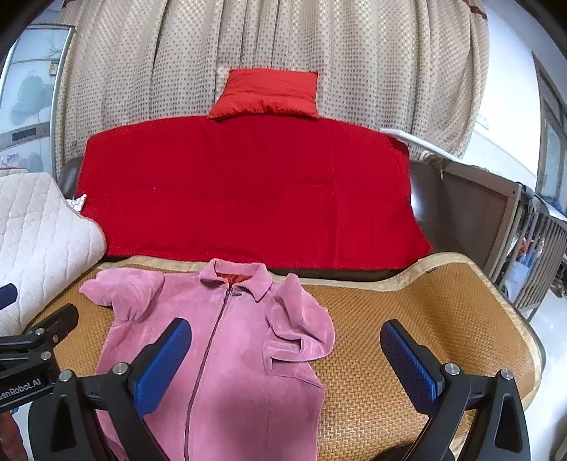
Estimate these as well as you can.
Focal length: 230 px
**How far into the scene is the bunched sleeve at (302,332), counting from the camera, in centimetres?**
40.5

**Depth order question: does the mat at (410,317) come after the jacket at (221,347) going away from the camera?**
yes

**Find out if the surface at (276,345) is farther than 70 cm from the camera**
no

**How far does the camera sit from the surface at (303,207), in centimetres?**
67.9

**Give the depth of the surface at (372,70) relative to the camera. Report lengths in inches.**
32.3

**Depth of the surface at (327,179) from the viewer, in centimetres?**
69.5

